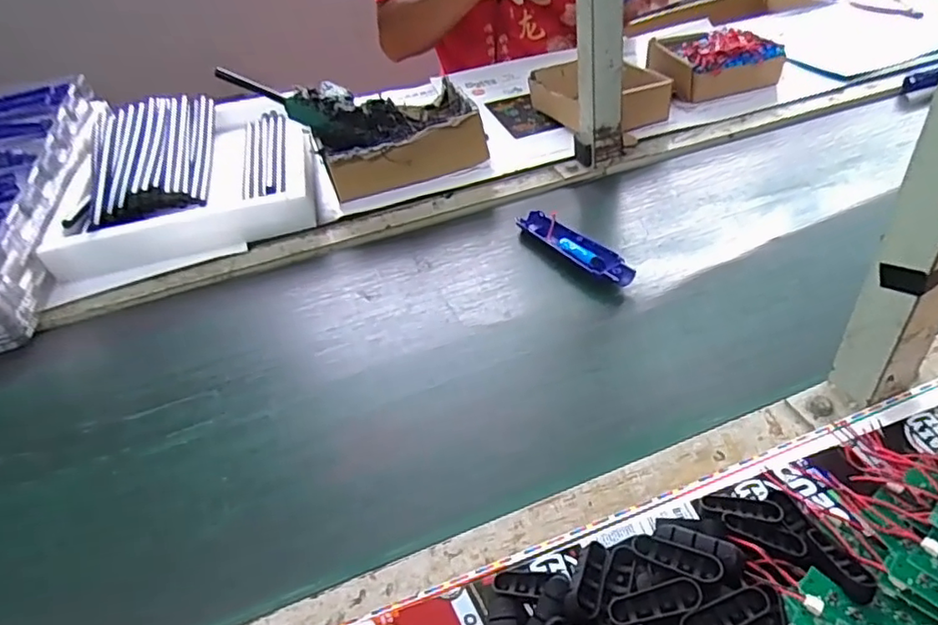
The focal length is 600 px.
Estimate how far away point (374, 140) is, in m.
0.752
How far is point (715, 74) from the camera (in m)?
0.911
